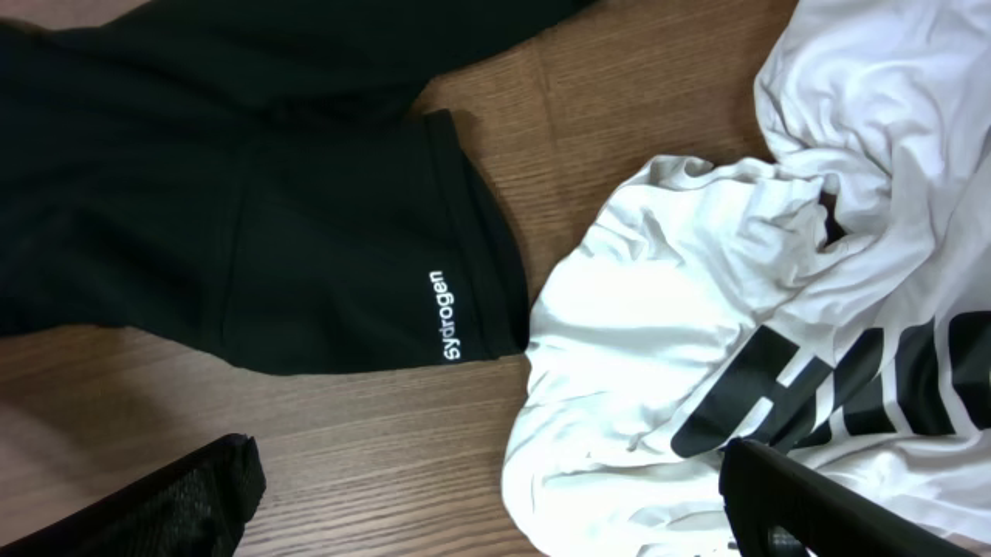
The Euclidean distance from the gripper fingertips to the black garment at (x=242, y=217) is 26 cm.
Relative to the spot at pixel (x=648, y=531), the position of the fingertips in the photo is higher.
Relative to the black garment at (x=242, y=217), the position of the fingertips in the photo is lower.
